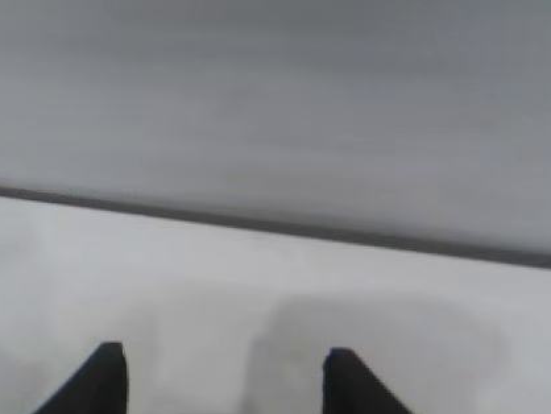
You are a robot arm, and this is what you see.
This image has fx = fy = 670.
Depth to the point at (98,83), please. In millimeters, please. Return JSON.
Answer:
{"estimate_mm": 275}
Depth to the point at (186,45), please. In millimeters, please. Return JSON.
Answer:
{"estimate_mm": 238}
Depth to the point at (107,99), please. In millimeters, please. Return JSON.
Answer:
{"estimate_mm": 285}
